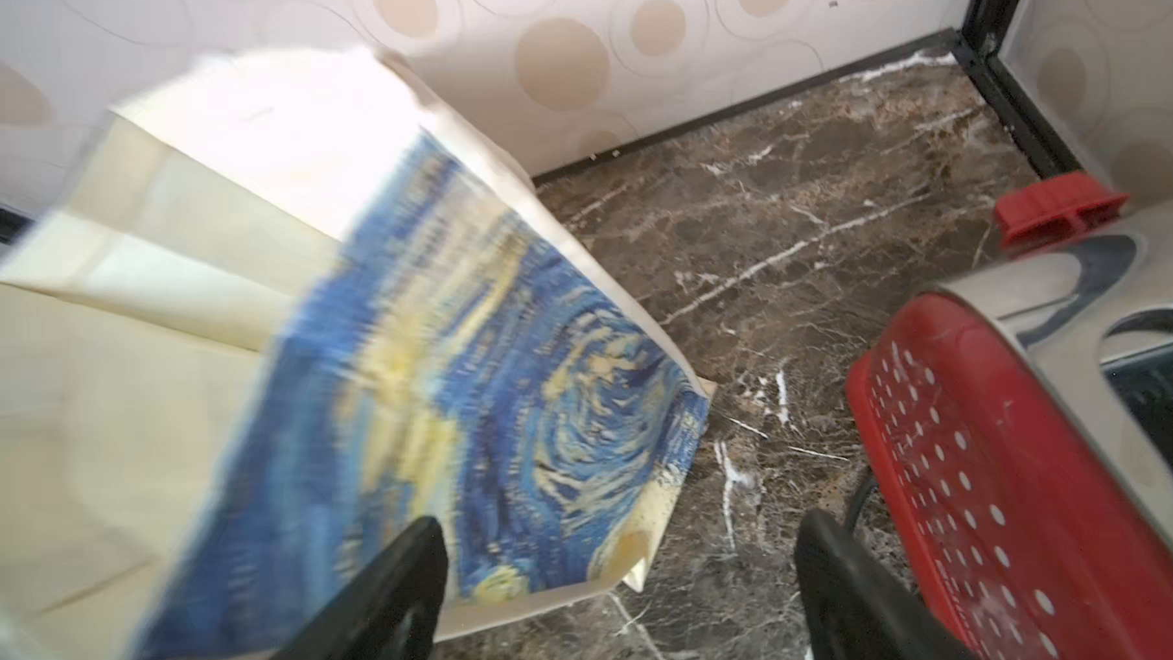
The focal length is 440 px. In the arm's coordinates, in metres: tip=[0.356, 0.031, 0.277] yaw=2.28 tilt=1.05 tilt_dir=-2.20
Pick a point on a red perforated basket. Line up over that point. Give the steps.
Red perforated basket: pixel (1052, 581)
Where the gripper would land: (755, 561)
Offset right in the picture ≈ 0.106 m
Offset up in the picture ≈ -0.007 m
Picture right, in the arm's axes = (cos(yaw), sin(yaw)) = (cos(2.28), sin(2.28)) = (-0.651, 0.759)
Picture up, in the arm's axes = (-sin(yaw), cos(yaw)) = (-0.759, -0.651)
Move = offset right * picture right + offset up * picture up = 0.106 * (-0.651, 0.759) + (-0.007) * (-0.759, -0.651) = (-0.064, 0.085) m
New position = tip + move = (0.356, 0.031) + (-0.064, 0.085) = (0.292, 0.116) m
Distance to move = sqrt((-0.064)^2 + 0.085^2) = 0.106 m
Lined up before moving (within 0.02 m)? 0.106 >= 0.02, so no
